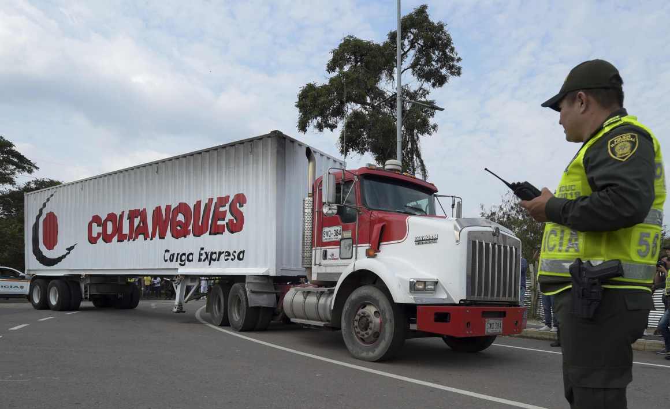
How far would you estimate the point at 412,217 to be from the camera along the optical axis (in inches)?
297

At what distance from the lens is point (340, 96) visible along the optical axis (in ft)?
69.1

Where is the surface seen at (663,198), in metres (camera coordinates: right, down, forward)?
(1.35, -0.02, 2.25)

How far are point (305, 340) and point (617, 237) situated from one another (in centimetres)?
797

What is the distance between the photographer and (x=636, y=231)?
2170 millimetres

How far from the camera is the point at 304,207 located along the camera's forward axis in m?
9.15

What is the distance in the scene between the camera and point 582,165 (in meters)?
2.26

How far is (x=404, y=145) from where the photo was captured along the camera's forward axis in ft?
71.6

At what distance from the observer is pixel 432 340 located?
10.2 metres

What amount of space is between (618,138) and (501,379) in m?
4.83

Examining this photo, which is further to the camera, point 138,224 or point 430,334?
point 138,224

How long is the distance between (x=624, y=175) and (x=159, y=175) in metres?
12.4

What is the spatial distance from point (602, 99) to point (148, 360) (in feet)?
21.3

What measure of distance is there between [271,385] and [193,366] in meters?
1.55

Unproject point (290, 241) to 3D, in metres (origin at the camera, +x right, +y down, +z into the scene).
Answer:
(-0.85, 0.72, 10.48)

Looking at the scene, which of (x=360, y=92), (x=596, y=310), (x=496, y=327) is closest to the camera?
(x=596, y=310)

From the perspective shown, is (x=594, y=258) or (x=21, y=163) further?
(x=21, y=163)

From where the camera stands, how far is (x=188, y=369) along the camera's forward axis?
650 centimetres

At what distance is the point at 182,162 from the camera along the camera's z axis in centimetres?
1266

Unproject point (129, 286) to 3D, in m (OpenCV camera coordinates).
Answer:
(-6.35, 2.54, 16.88)

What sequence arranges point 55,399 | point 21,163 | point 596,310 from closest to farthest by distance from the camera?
point 596,310
point 55,399
point 21,163

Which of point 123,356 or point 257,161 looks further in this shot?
point 257,161

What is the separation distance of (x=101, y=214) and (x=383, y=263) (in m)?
10.3
